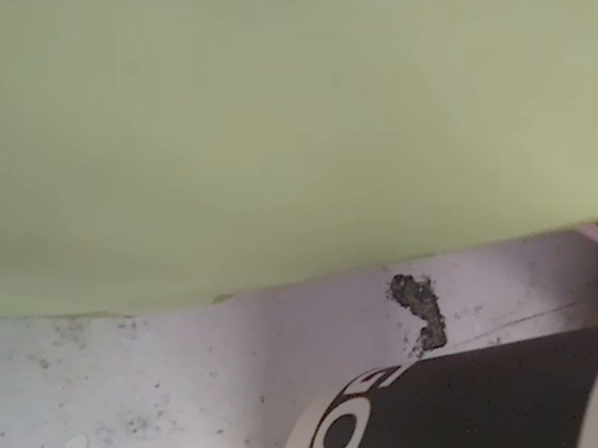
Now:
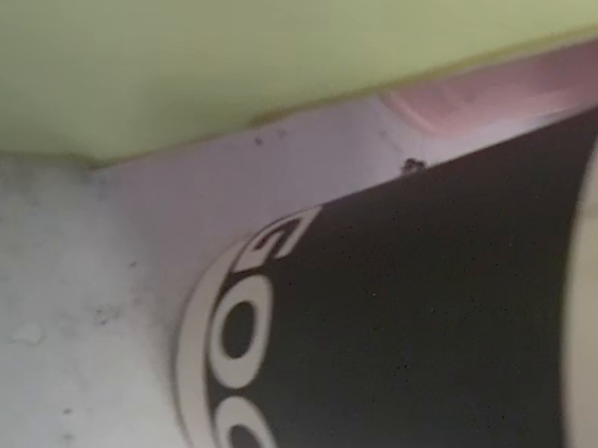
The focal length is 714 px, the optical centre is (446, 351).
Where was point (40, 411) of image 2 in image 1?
out of view
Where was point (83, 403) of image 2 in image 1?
out of view
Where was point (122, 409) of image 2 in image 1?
out of view
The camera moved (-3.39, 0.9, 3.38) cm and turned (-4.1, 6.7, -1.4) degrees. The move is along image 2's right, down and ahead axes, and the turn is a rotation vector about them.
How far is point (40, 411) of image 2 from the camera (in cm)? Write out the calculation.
Same point in image 1: out of view, so can't triangulate
Estimated depth: about 12.7 cm
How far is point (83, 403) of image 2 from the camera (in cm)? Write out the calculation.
Same point in image 1: out of view, so can't triangulate
Estimated depth: about 13.3 cm
